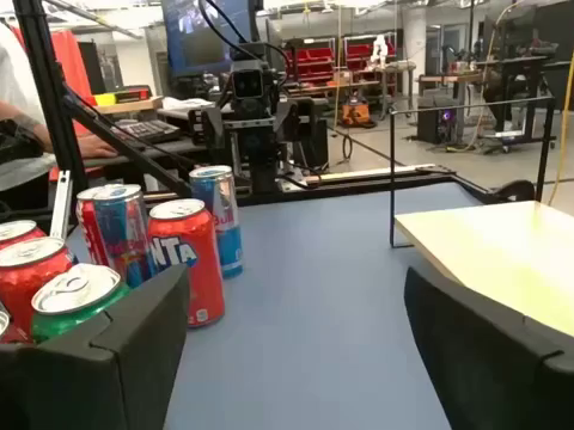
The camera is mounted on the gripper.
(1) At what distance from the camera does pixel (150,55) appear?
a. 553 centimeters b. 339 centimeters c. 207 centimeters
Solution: b
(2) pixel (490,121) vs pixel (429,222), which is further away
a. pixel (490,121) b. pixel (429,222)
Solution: a
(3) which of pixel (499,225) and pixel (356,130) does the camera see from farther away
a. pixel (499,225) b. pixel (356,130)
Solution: b
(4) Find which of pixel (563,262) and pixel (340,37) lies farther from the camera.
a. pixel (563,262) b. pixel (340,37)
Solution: b
